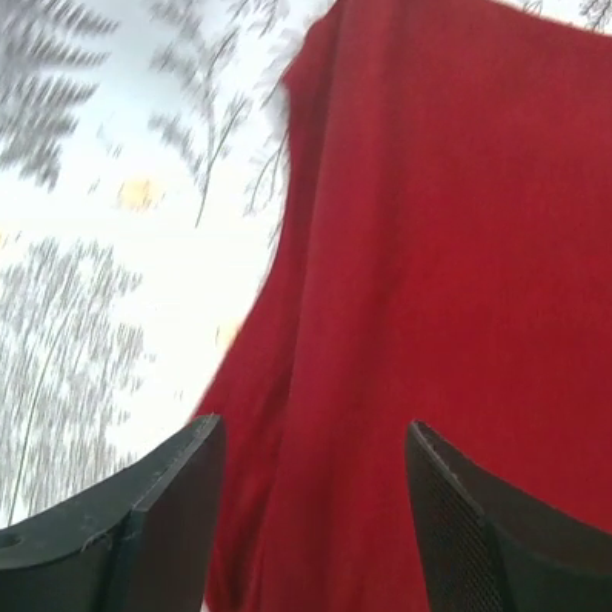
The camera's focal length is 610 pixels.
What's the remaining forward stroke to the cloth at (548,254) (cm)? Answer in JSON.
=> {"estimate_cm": 7.7}
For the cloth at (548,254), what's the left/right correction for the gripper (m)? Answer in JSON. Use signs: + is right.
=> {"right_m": 0.080}
